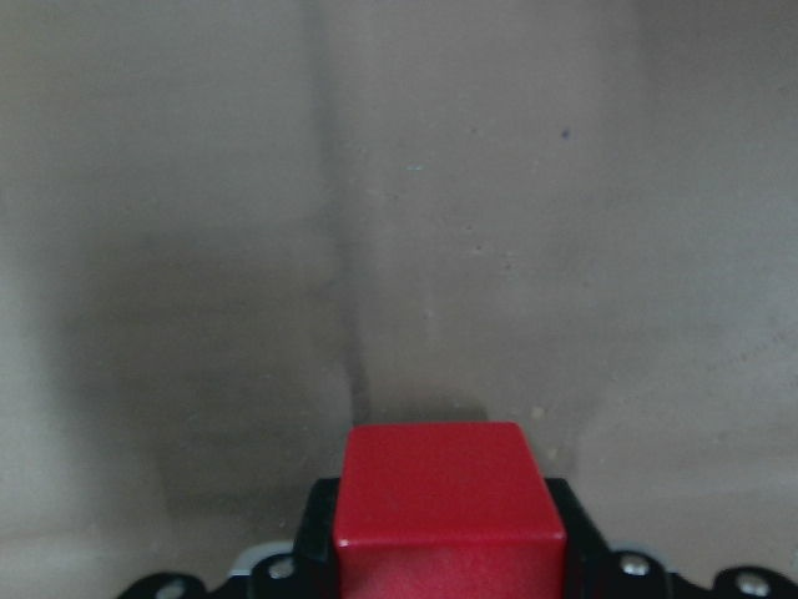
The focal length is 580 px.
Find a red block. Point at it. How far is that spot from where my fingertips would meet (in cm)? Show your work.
Where the fingertips would meet: at (447, 509), depth ≈ 16.0 cm
Red block: at (447, 512), depth ≈ 12.8 cm
Ahead = object depth - fingertip depth = 12.8 - 16.0 = -3.2 cm
Right of the fingertips ≈ -0.3 cm
Down from the fingertips ≈ -1.1 cm
Total distance = √(ahead² + right² + down²) = √((-3.2)² + (-0.3)² + (-1.1)²) = 3.4 cm
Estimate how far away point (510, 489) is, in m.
0.135
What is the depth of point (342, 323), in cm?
17.0
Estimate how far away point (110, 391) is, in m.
0.174
